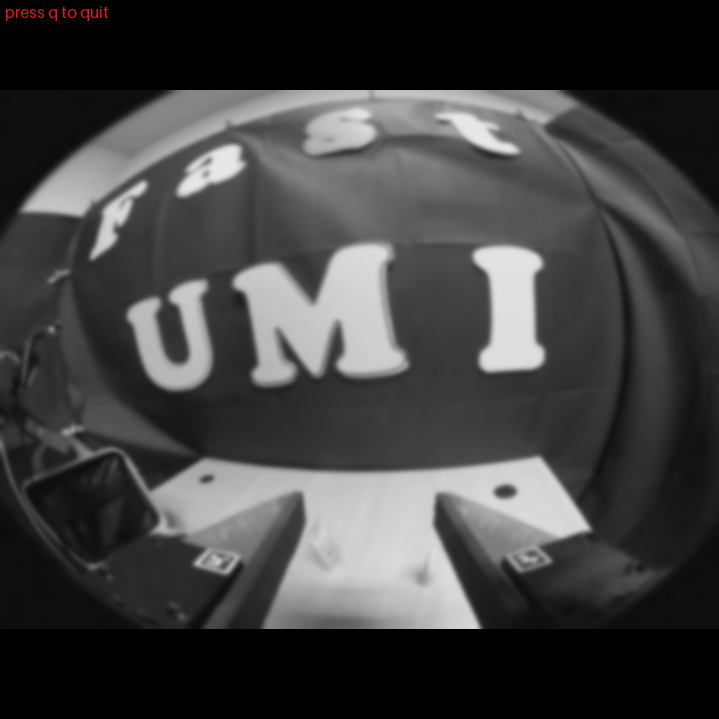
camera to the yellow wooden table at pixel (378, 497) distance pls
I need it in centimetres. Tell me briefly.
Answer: 54.1 centimetres.
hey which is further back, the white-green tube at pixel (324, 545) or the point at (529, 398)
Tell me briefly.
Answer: Looks like the point at (529, 398).
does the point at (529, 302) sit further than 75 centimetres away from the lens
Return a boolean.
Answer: False
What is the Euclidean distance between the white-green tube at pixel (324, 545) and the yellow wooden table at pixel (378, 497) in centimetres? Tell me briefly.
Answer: ~25.1 centimetres
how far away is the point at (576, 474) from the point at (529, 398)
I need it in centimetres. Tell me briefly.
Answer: roughly 38.9 centimetres
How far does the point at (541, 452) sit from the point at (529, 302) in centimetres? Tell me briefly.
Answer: Roughly 43.8 centimetres in a straight line.
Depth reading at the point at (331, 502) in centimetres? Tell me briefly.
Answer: Estimated at 53.8 centimetres.
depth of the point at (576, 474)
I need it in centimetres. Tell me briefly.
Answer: The point at (576, 474) sits about 54.6 centimetres away.
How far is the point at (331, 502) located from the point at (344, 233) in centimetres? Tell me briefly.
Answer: Around 67.0 centimetres, point to point.
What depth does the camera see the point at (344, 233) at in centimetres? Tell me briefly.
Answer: The point at (344, 233) sits about 50.8 centimetres away.
